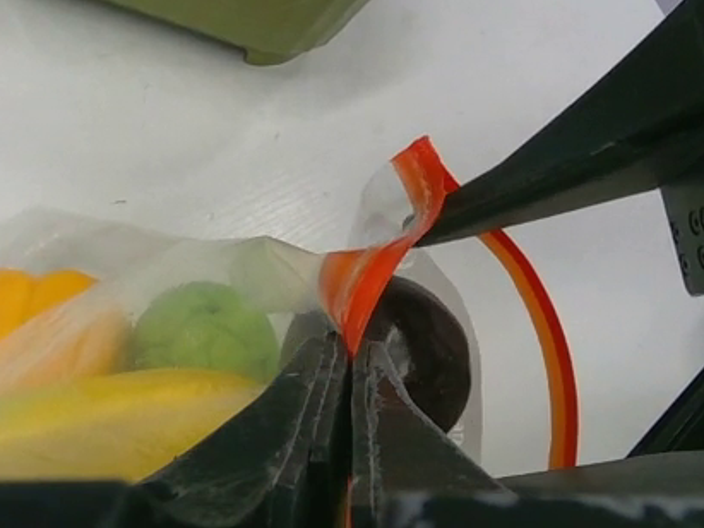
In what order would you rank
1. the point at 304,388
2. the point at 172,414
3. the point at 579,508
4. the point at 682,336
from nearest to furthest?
1. the point at 579,508
2. the point at 304,388
3. the point at 172,414
4. the point at 682,336

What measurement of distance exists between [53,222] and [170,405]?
0.538 ft

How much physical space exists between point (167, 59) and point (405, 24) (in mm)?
191

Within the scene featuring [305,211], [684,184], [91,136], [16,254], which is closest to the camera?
[684,184]

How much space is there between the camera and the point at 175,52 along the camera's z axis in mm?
441

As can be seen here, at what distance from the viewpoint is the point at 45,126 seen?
1.278 ft

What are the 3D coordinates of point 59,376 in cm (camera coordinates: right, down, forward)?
(-10.7, 4.1, 27.3)

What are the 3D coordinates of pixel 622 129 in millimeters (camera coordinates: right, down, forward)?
(61, -30, 165)

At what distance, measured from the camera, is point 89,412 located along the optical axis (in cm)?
24.9

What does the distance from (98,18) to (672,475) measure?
1.267 ft

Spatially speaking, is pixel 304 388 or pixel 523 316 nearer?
pixel 304 388

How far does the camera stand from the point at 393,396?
111mm

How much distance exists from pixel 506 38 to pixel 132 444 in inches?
18.52

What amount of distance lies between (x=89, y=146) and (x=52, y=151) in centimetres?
2.0

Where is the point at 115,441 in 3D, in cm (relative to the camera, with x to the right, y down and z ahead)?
(-7.8, 5.9, 24.7)

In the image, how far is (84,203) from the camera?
386mm

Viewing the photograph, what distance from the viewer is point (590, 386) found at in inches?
20.48

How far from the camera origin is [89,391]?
25.5 cm

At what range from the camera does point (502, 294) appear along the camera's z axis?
507 mm

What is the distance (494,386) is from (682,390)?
19.0cm

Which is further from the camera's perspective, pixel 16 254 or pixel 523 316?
pixel 523 316

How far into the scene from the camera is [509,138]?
0.562 metres

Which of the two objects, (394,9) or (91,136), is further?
(394,9)
